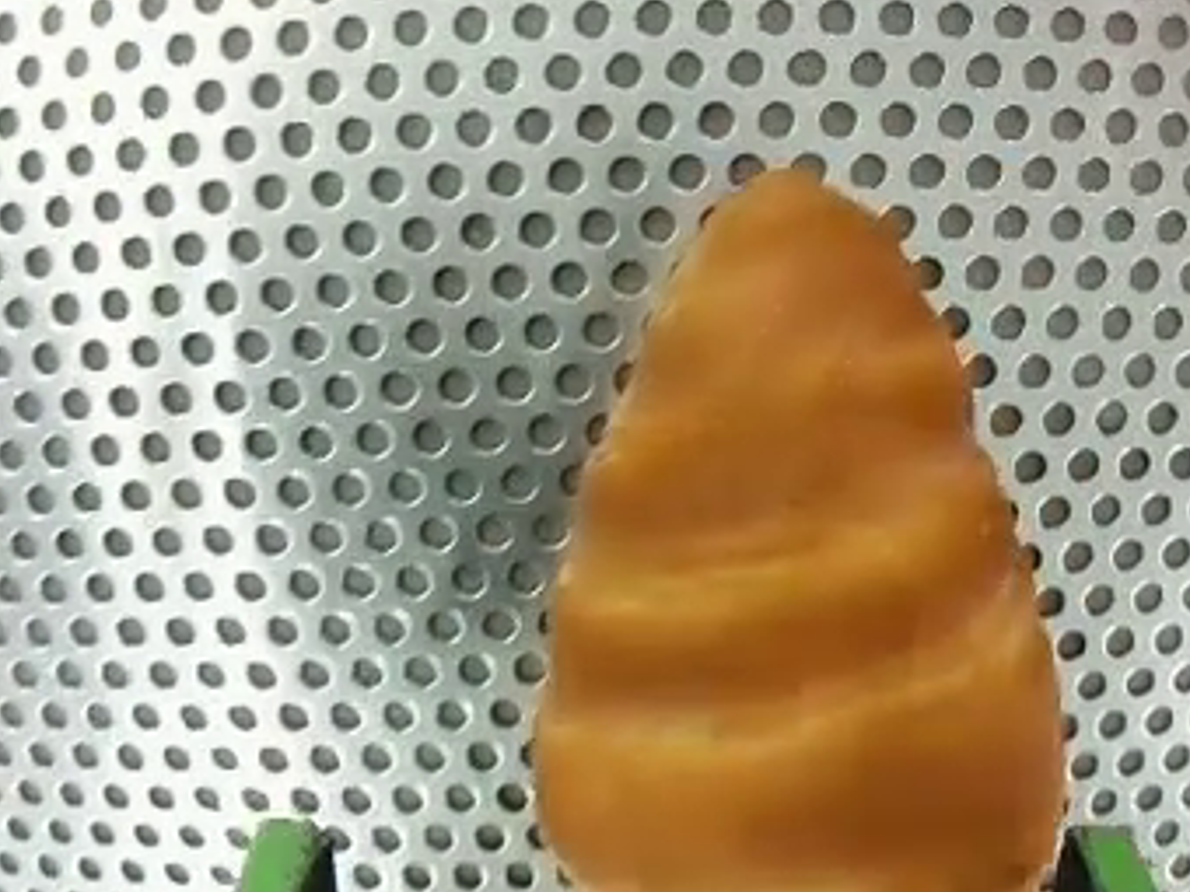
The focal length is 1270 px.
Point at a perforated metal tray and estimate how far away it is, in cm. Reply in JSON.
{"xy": [134, 194], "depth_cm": 16.3}
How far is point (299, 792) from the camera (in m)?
0.189
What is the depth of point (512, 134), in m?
0.164
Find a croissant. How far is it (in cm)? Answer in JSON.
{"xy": [803, 715], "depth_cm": 13.9}
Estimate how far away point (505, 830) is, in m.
0.191
